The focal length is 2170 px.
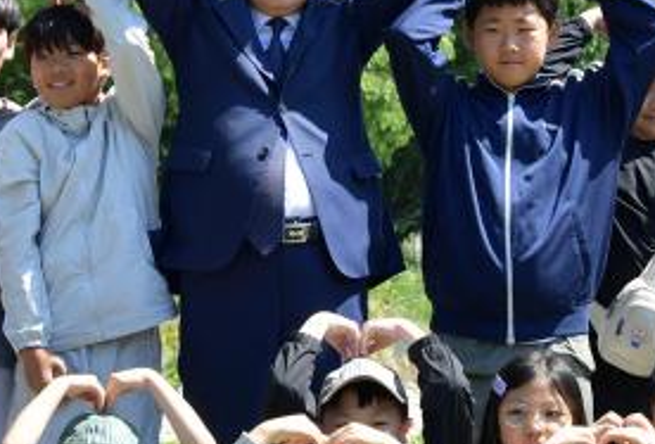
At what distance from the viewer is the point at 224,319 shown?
5828 millimetres

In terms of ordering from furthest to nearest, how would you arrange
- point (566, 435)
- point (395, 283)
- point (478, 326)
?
point (395, 283) > point (478, 326) > point (566, 435)

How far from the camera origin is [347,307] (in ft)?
19.2

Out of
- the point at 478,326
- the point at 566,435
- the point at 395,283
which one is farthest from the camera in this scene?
the point at 395,283

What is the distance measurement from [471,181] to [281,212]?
1.71ft

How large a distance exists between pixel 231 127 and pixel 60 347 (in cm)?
76

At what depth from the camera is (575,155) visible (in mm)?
5879

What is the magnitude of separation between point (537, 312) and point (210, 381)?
0.89 metres

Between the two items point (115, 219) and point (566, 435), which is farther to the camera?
point (115, 219)

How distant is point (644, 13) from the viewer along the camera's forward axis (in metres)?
5.93

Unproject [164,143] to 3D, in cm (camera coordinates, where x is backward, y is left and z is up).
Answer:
(-1832, 138, 66)

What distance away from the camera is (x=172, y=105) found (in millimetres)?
18323

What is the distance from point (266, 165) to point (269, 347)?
488 millimetres

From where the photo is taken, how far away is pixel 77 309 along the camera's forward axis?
19.3 ft

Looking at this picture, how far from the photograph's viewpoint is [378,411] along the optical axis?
5222mm

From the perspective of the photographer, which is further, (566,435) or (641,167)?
(641,167)

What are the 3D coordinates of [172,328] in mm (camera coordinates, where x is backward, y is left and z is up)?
(-13769, 986, -676)

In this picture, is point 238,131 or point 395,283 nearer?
point 238,131

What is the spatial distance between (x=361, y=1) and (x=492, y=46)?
38 cm

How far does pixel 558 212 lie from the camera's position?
5810mm

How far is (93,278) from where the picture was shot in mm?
5903

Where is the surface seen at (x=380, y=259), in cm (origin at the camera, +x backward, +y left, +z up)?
(-594, -15, -10)

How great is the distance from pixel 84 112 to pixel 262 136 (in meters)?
0.56
